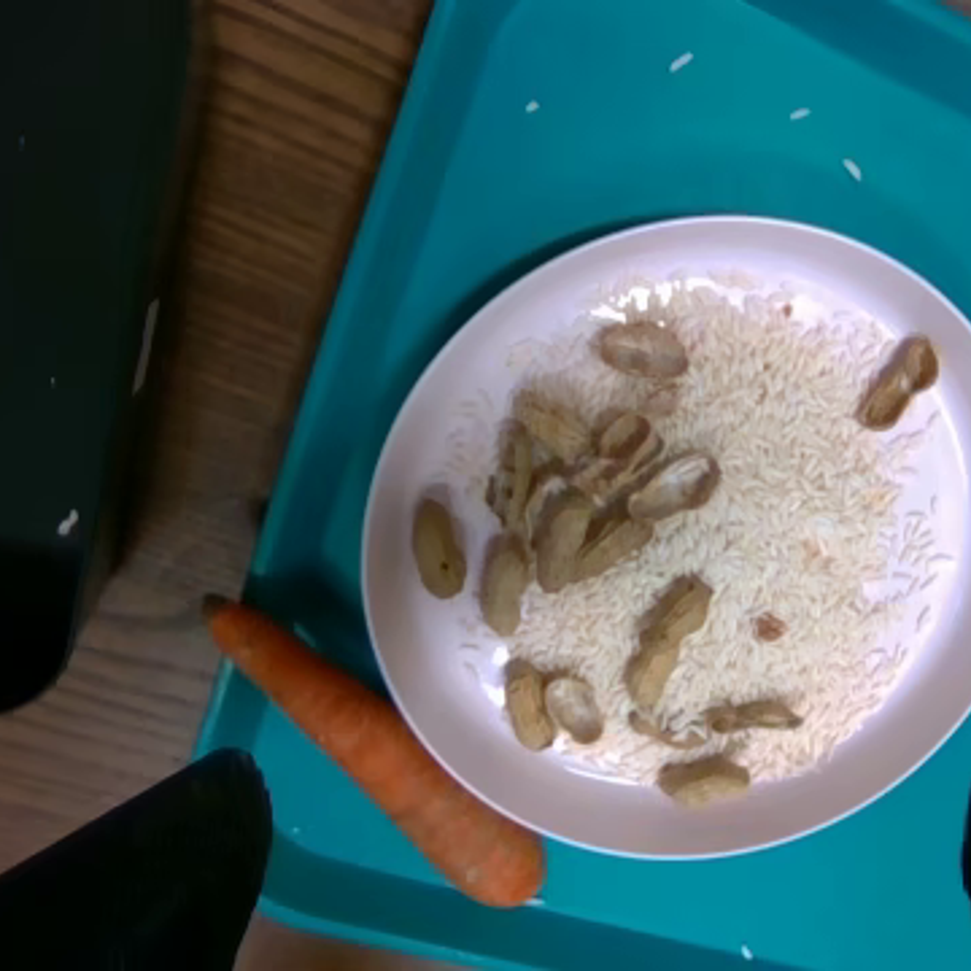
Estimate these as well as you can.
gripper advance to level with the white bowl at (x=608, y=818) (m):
0.12
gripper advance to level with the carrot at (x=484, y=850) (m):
0.11
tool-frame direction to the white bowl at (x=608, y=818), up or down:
down
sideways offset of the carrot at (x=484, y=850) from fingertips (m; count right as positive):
-0.04
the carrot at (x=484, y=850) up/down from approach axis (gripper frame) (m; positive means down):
0.13
